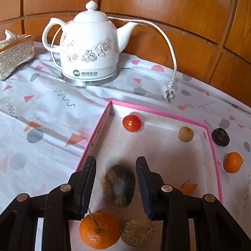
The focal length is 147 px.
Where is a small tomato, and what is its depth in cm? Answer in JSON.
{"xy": [132, 123], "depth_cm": 22.9}
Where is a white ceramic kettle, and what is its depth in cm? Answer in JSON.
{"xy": [90, 48], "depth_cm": 27.5}
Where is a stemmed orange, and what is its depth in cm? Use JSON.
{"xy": [99, 230], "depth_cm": 10.4}
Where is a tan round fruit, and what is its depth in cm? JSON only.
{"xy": [186, 133], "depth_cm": 22.5}
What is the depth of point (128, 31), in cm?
29.7
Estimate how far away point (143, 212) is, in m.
0.149
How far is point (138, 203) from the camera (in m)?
0.158
